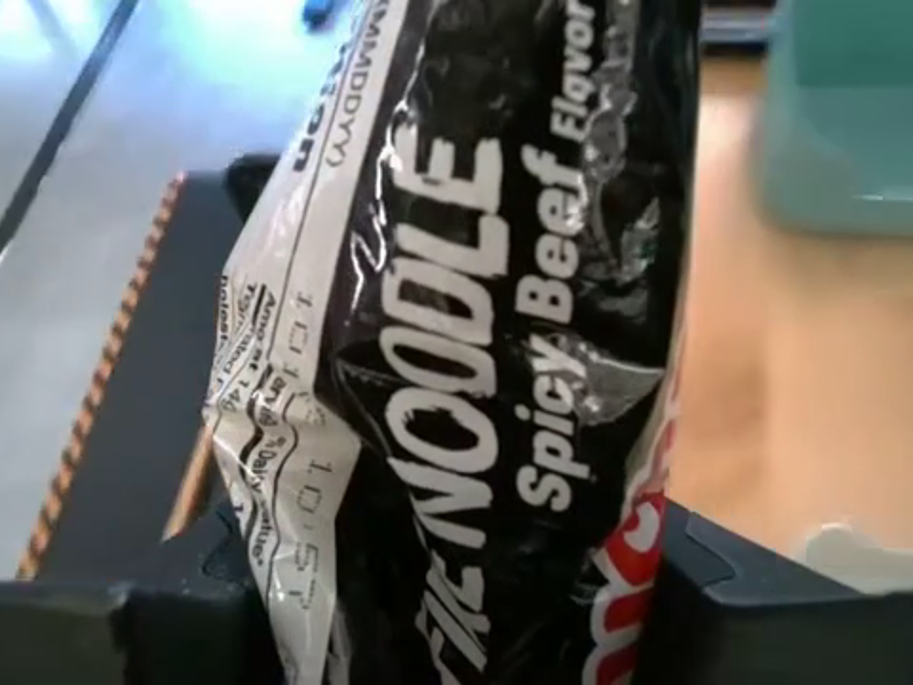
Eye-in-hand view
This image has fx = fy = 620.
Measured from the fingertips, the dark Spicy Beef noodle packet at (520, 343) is 2 in away.
